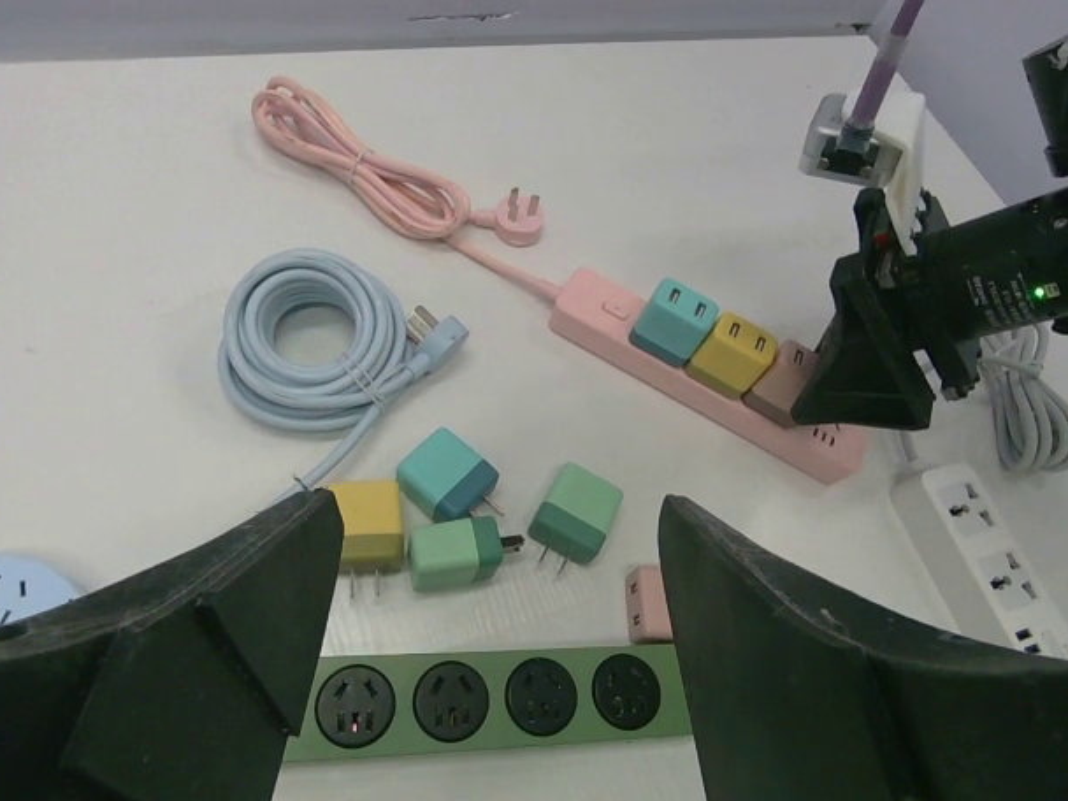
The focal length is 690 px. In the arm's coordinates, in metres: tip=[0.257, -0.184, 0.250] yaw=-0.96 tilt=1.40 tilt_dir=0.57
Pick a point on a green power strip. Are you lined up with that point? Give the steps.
Green power strip: pixel (469, 698)
Going straight down, the gripper lands at: (412, 668)
Offset right in the image: about 0.028 m
Offset up in the image: about -0.012 m
Image right, in the arm's axes = (cos(yaw), sin(yaw)) = (cos(-0.96), sin(-0.96)) = (0.574, -0.819)
Image up, in the arm's axes = (-sin(yaw), cos(yaw)) = (0.819, 0.574)
Move = offset right * image right + offset up * image up = 0.028 * (0.574, -0.819) + (-0.012) * (0.819, 0.574) = (0.006, -0.030) m
Goal = tip + move = (0.257, -0.184) + (0.006, -0.030) = (0.263, -0.214) m
Distance to move = sqrt(0.006^2 + (-0.030)^2) = 0.031 m
Lined up (within 0.02 m)? 0.031 >= 0.02, so no
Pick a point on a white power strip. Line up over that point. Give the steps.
White power strip: pixel (989, 584)
Going straight down, the gripper lands at: (412, 668)
Offset right in the image: about 0.353 m
Offset up in the image: about 0.065 m
Image right, in the arm's axes = (cos(yaw), sin(yaw)) = (cos(-0.96), sin(-0.96)) = (0.574, -0.819)
Image up, in the arm's axes = (-sin(yaw), cos(yaw)) = (0.819, 0.574)
Move = offset right * image right + offset up * image up = 0.353 * (0.574, -0.819) + 0.065 * (0.819, 0.574) = (0.256, -0.252) m
Goal = tip + move = (0.257, -0.184) + (0.256, -0.252) = (0.513, -0.436) m
Distance to move = sqrt(0.256^2 + (-0.252)^2) = 0.359 m
Lined up to begin with (within 0.02 m)? 0.359 >= 0.02, so no
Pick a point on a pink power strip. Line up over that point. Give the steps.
Pink power strip: pixel (594, 315)
Going straight down, the gripper lands at: (412, 668)
Offset right in the image: about 0.101 m
Offset up in the image: about 0.228 m
Image right, in the arm's axes = (cos(yaw), sin(yaw)) = (cos(-0.96), sin(-0.96)) = (0.574, -0.819)
Image up, in the arm's axes = (-sin(yaw), cos(yaw)) = (0.819, 0.574)
Move = offset right * image right + offset up * image up = 0.101 * (0.574, -0.819) + 0.228 * (0.819, 0.574) = (0.245, 0.048) m
Goal = tip + move = (0.257, -0.184) + (0.245, 0.048) = (0.502, -0.136) m
Distance to move = sqrt(0.245^2 + 0.048^2) = 0.250 m
Lined up to begin with (within 0.02 m)? 0.250 >= 0.02, so no
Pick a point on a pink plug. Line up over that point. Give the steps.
Pink plug: pixel (517, 227)
Going straight down, the gripper lands at: (412, 668)
Offset right in the image: about 0.050 m
Offset up in the image: about 0.307 m
Image right, in the arm's axes = (cos(yaw), sin(yaw)) = (cos(-0.96), sin(-0.96)) = (0.574, -0.819)
Image up, in the arm's axes = (-sin(yaw), cos(yaw)) = (0.819, 0.574)
Move = offset right * image right + offset up * image up = 0.050 * (0.574, -0.819) + 0.307 * (0.819, 0.574) = (0.280, 0.135) m
Goal = tip + move = (0.257, -0.184) + (0.280, 0.135) = (0.537, -0.049) m
Distance to move = sqrt(0.280^2 + 0.135^2) = 0.311 m
Lined up to begin with (within 0.02 m)? 0.311 >= 0.02, so no
